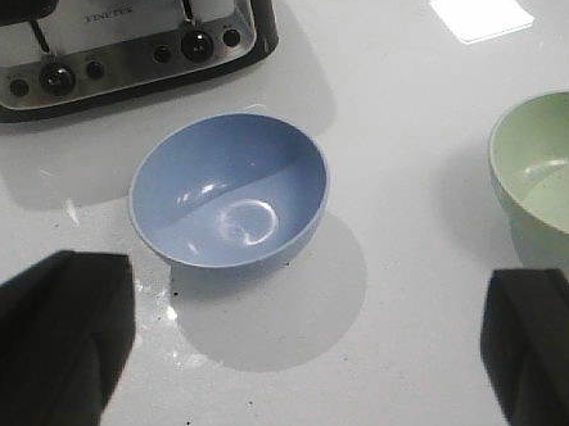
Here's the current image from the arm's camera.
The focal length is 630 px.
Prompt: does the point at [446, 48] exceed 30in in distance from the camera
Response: No.

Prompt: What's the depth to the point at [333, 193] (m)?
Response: Roughly 0.482m from the viewpoint.

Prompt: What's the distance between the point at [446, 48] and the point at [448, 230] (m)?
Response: roughly 0.206m

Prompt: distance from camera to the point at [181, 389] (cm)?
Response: It's about 40.2cm away.

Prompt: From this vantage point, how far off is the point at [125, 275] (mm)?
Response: Depth: 108mm.

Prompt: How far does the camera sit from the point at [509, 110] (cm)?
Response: 43.2cm from the camera.

